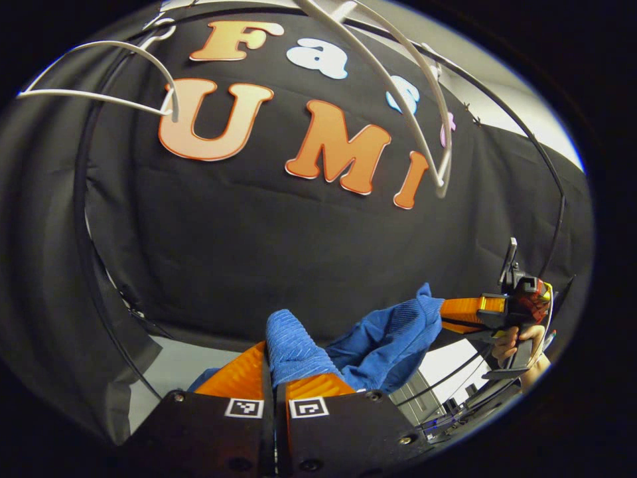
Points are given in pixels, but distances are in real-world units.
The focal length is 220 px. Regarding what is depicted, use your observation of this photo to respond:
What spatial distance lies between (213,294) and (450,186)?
1291 millimetres

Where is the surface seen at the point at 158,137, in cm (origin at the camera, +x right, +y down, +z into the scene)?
(-44.6, -35.3, 42.2)

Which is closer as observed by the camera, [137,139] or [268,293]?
[137,139]

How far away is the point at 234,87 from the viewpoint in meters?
0.418

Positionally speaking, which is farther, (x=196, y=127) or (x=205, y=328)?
(x=205, y=328)

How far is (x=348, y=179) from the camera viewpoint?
2.369ft

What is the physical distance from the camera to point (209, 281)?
0.742 m

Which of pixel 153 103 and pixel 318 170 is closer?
pixel 153 103

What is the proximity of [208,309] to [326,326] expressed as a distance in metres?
0.662

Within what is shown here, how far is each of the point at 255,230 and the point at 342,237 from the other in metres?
0.344

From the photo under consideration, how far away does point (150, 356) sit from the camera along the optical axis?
63.8 cm

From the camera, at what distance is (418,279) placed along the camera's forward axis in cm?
118.7

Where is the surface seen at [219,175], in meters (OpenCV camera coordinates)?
(-0.295, -0.225, 0.570)

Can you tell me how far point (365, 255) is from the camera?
94.4 centimetres

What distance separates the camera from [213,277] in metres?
0.742

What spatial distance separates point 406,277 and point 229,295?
0.939 m

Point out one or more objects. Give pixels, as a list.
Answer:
- blue garment (383, 335)
- black rack tube (81, 199)

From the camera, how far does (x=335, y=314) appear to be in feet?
3.586
